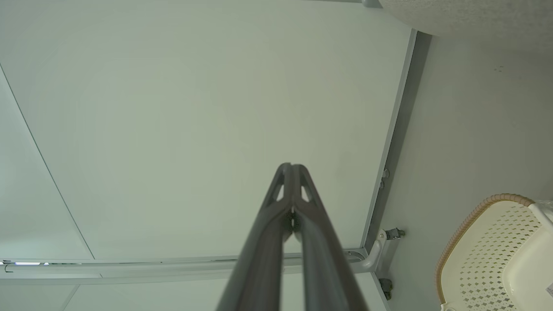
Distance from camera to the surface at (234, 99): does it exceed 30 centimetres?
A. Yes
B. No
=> A
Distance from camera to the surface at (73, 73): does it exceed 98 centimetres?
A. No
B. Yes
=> A
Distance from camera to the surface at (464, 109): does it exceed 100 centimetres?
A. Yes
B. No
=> B
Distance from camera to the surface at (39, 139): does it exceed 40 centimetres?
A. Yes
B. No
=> A
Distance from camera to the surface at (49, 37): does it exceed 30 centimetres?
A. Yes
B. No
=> A
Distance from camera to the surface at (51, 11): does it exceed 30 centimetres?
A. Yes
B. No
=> A
